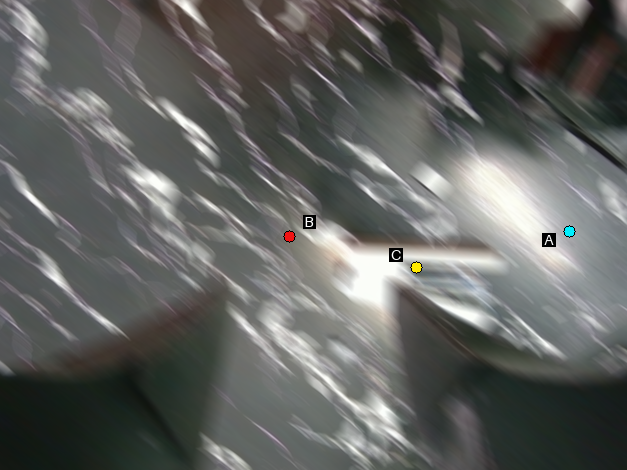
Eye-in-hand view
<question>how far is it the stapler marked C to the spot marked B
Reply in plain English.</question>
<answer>I'd say 9.6 cm.</answer>
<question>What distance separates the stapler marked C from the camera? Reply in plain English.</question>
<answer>About 25.6 cm from the camera.</answer>
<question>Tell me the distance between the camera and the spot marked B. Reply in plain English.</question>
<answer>The spot marked B sits about 29.0 cm away.</answer>
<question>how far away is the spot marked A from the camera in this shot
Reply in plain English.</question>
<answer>I'd estimate 26.1 cm.</answer>
